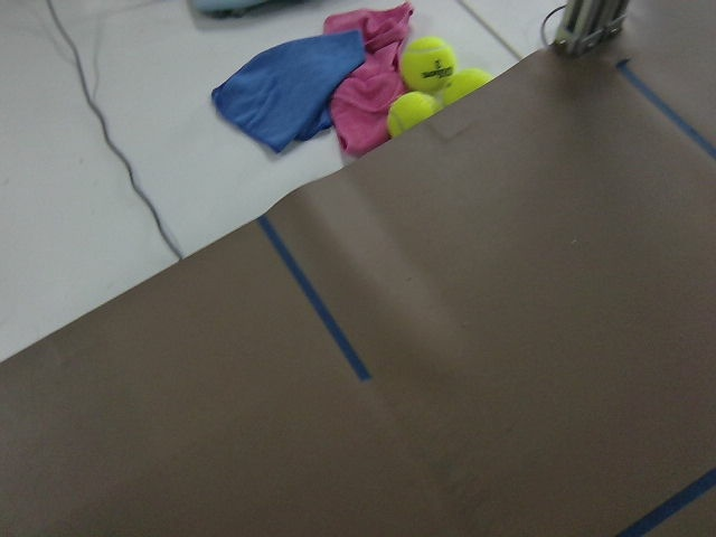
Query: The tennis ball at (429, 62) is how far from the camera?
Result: 66.1 centimetres
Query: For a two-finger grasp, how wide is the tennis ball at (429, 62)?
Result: 7.0 centimetres
